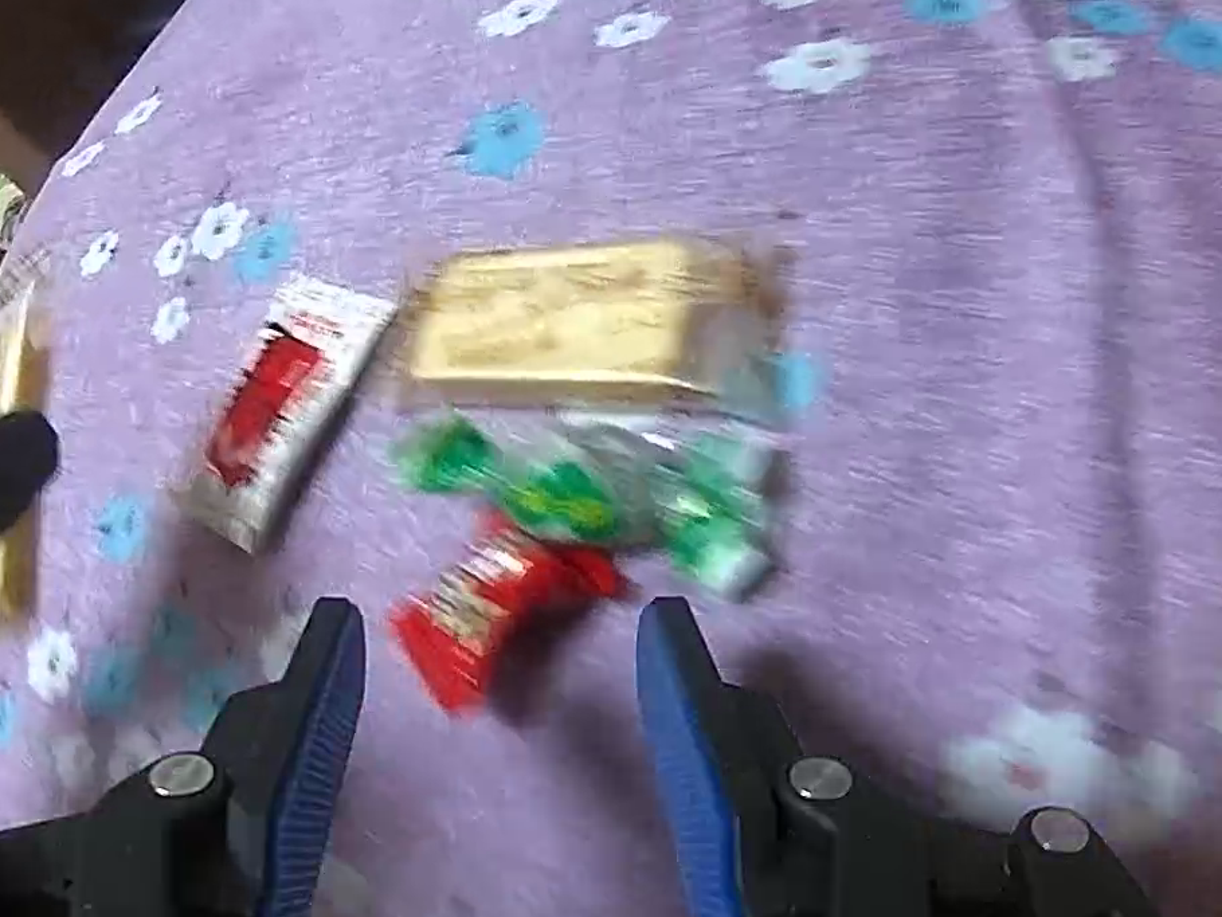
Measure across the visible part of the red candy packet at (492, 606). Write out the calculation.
Actual span ≈ 3.7 cm
Edge pixels: (414, 669), (571, 545)
Span in the image = sqrt((571 - 414)^2 + (669 - 545)^2) = 200 px
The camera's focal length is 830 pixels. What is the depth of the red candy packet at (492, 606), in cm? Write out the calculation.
Distance = focal length * actual span / span in the image = 830 * 3.7 / 200 = 15.4 cm
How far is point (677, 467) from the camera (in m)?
0.153
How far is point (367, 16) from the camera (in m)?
0.291
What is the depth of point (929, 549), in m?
0.126
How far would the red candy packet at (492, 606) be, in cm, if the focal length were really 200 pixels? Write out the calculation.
Distance = focal length * actual span / span in the image = 200 * 3.7 / 200 = 3.7 cm
